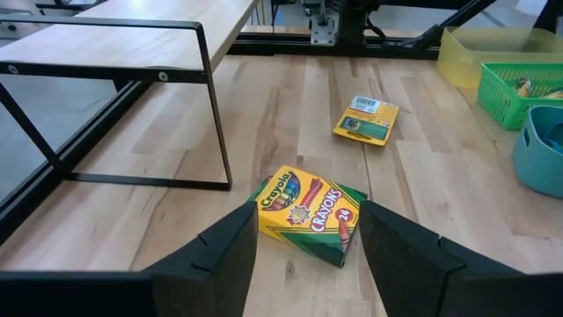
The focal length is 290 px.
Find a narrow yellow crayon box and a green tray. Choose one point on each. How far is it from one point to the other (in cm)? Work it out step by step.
Narrow yellow crayon box: pixel (366, 122), depth ≈ 39.7 cm
Green tray: pixel (507, 106), depth ≈ 39.2 cm
Gap across the image ≈ 19.7 cm
Depth gap = 39.7 − 39.2 = 0.5 cm
Straight-line distance = √(gap across the image² + depth gap²) = √(19.7² + 0.5²) = 19.7 cm
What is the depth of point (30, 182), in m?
0.307
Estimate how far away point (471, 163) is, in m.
0.354
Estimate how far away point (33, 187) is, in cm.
30.1
